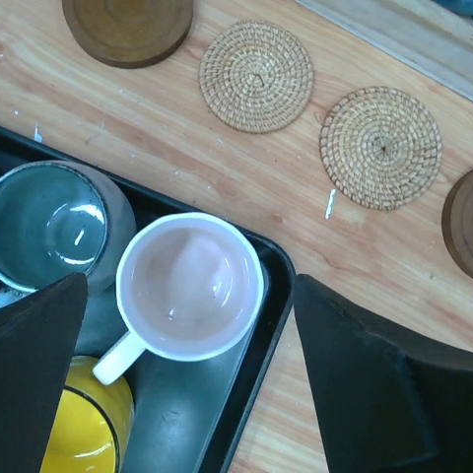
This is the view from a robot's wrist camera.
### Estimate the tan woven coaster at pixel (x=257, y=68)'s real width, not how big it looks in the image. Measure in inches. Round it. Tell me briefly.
Just about 4 inches.

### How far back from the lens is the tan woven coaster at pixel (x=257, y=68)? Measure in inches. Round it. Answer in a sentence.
The tan woven coaster at pixel (x=257, y=68) sits about 13 inches away.

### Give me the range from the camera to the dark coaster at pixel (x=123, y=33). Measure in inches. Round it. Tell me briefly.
About 12 inches.

